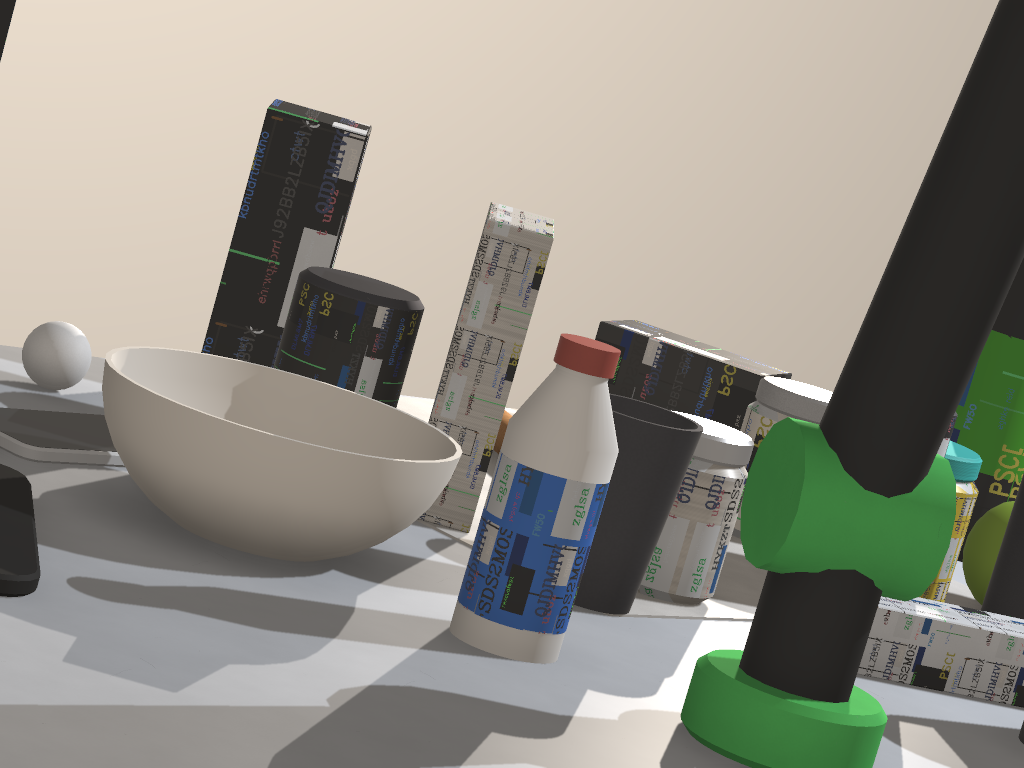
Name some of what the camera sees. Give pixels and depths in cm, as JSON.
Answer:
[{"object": "bottle", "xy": [542, 510], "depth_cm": 152.0}, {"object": "box", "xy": [487, 352], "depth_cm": 176.5}]

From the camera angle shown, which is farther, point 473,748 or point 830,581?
point 830,581

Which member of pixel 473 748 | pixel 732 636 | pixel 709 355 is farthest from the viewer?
pixel 709 355

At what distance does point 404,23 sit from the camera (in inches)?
230.50

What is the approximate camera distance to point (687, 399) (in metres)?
2.211

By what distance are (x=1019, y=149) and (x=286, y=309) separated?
25.82 inches

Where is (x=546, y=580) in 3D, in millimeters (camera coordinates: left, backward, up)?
(-16, -1527, -94)

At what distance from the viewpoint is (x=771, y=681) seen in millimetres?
1470

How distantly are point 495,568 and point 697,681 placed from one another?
11.6cm

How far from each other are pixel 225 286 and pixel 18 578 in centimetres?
56.0

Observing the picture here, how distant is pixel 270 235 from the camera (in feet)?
6.305

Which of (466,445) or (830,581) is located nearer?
(830,581)

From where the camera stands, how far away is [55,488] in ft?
5.292

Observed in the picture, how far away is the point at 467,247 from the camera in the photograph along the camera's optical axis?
238.01 inches

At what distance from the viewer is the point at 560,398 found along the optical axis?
4.996ft

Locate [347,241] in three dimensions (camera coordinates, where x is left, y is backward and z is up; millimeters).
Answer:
(304, -5921, 263)

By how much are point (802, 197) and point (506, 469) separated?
490.0cm

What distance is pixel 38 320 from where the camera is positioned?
18.609 ft
